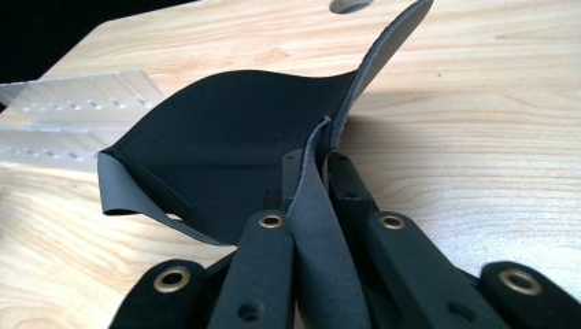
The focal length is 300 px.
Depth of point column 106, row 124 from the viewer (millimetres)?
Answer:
Around 331 millimetres
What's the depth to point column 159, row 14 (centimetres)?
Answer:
Around 51.0 centimetres
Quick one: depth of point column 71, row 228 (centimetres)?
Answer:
Around 25.1 centimetres
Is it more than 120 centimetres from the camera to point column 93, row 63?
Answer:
Nope
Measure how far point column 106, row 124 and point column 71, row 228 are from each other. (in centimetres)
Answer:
Around 12.9 centimetres
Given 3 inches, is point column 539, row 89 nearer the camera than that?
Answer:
Nope
